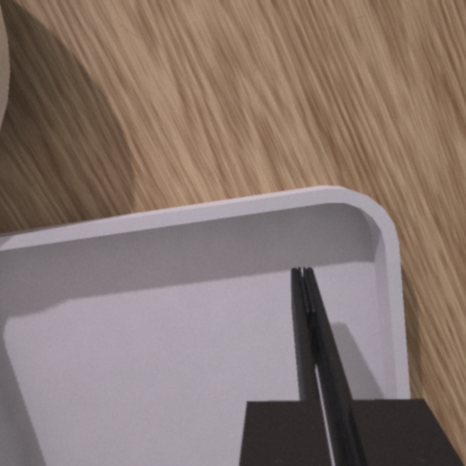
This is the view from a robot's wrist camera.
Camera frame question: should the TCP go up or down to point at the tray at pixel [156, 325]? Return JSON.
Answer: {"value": "down"}
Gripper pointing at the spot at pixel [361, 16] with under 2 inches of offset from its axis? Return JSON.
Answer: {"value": false}
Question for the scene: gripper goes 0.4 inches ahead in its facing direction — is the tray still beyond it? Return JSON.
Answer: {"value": true}
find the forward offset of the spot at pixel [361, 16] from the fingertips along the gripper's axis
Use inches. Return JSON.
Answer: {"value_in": 1.2}
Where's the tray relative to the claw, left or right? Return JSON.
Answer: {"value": "left"}
